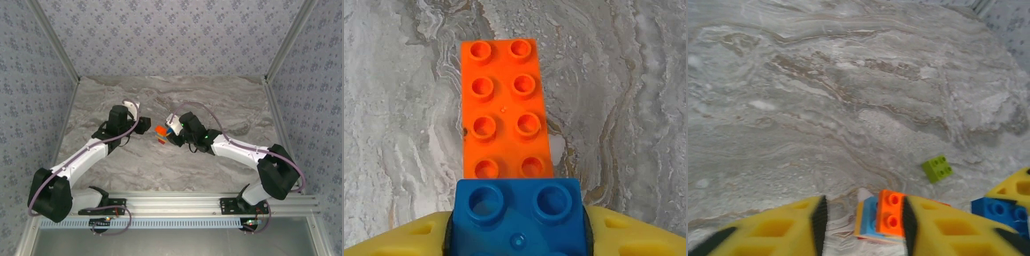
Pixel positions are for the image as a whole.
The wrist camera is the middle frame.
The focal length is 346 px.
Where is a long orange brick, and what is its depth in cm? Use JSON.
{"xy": [502, 118], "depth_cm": 12.9}
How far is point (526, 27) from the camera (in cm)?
27.6
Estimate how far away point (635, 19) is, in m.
0.285
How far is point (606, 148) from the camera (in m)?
0.237
